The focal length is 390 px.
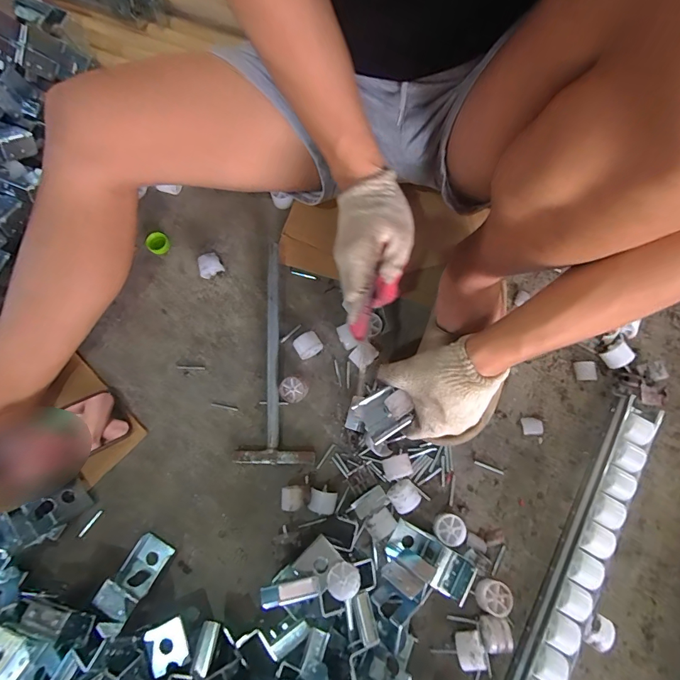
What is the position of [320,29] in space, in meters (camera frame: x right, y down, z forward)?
(-0.017, -0.264, 0.330)

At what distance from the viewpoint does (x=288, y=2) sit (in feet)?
1.022

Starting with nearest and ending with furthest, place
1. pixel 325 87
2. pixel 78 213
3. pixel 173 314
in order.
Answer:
pixel 325 87 < pixel 78 213 < pixel 173 314

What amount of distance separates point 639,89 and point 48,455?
60.7 centimetres

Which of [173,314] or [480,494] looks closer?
[480,494]

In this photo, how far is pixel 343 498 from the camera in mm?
492

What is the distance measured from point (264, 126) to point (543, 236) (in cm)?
35.5

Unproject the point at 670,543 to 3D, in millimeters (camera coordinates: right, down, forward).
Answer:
(408, 252, 480)

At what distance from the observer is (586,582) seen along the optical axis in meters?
0.434

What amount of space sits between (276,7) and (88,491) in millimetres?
568

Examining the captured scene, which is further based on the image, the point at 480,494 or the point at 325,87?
the point at 480,494

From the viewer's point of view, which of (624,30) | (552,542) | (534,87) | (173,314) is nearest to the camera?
(624,30)

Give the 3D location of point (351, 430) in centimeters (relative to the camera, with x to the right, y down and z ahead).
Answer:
(1.5, 12.0, 51.3)

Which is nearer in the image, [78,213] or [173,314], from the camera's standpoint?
[78,213]

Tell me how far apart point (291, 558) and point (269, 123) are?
0.522 m

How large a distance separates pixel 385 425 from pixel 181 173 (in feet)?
1.265

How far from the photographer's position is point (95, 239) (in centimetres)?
46.3

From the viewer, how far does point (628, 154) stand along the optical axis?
18.9 cm

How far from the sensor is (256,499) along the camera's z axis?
1.645ft

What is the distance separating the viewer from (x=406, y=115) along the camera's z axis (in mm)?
410

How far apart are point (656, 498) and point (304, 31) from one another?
65.7 centimetres

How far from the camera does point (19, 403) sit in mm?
473

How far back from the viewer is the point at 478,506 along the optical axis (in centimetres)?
49.2
